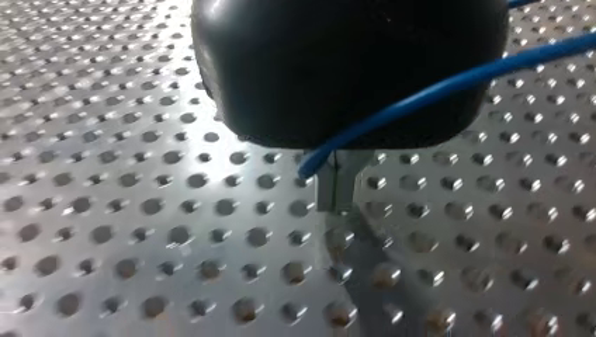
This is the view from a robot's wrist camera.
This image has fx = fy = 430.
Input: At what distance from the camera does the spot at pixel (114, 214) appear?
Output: Roughly 6.5 in.
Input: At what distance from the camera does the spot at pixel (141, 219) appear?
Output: Roughly 6.4 in.
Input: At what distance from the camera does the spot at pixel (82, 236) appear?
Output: Roughly 6.2 in.
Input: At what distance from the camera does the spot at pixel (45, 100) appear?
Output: Roughly 8.9 in.
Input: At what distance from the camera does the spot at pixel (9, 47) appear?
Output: Roughly 10.9 in.
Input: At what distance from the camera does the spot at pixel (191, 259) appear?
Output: Roughly 5.8 in.
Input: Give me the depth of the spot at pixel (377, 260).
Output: 5.6 in or so.
